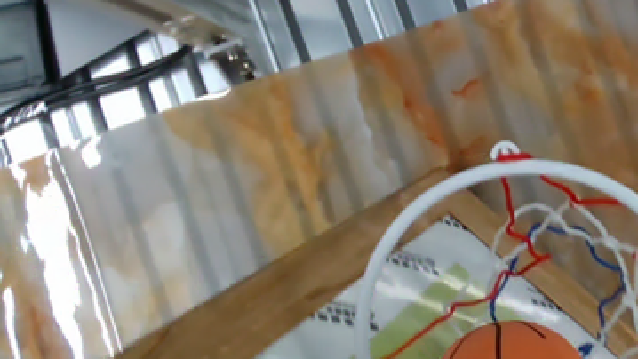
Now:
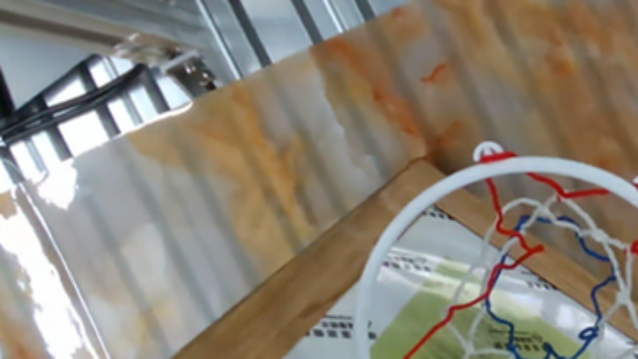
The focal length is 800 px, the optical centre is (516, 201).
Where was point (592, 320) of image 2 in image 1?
[591, 338]
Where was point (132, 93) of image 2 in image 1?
[174, 74]
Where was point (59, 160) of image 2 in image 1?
[95, 131]
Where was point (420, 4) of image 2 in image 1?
[460, 20]
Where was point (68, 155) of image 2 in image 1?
[104, 127]
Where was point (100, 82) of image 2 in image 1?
[144, 61]
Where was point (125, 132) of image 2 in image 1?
[161, 111]
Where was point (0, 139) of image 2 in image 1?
[43, 104]
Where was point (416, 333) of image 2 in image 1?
[417, 327]
